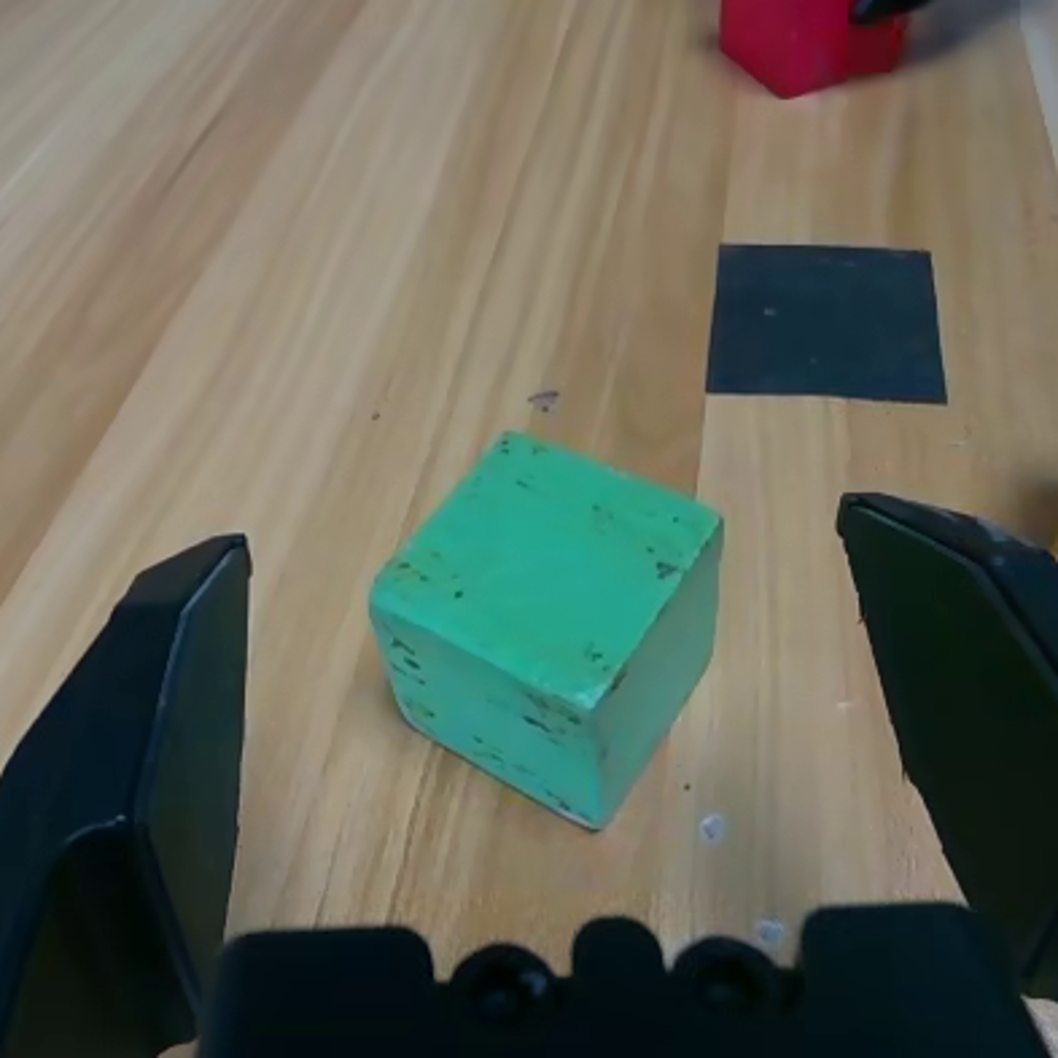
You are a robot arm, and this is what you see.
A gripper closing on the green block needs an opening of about 5.6cm.
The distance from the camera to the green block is 16.2cm.
